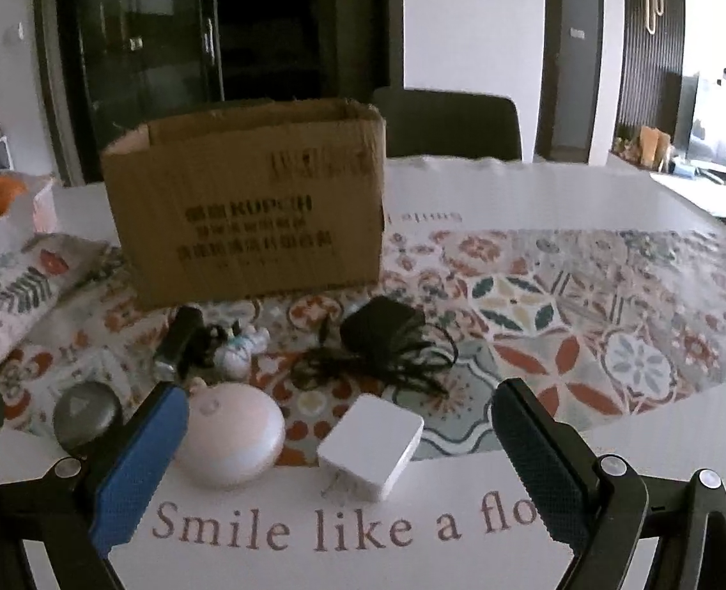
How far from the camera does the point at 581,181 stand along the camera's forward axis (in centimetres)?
64.0

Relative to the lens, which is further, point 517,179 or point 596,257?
point 517,179

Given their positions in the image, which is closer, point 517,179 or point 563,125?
point 517,179

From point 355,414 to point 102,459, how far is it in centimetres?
17.0

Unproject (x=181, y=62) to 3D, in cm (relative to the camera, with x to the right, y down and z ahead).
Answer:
(-73.2, -94.4, 127.6)

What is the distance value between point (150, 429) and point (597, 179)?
81.6cm

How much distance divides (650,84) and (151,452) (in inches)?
126.83

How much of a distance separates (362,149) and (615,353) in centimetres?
27.1

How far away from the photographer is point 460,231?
462mm

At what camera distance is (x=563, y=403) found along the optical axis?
25.2 centimetres

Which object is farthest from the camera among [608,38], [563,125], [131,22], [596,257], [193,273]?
[563,125]

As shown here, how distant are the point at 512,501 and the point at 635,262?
0.368m

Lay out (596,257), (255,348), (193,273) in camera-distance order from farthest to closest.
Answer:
(596,257), (193,273), (255,348)

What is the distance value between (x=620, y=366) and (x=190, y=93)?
5.509 ft

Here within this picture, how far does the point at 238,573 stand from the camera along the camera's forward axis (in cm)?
16.0

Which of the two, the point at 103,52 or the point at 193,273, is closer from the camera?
the point at 193,273

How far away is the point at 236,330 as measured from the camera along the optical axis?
296 millimetres

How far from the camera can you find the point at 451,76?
132.5cm

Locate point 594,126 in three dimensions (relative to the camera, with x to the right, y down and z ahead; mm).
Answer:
(1793, -1251, 2439)

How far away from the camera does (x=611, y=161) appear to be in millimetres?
2252

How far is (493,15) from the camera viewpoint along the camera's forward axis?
1.178 metres

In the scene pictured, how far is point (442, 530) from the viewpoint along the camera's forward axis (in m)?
0.185

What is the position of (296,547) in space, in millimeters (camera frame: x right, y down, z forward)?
(-33, 134, 176)
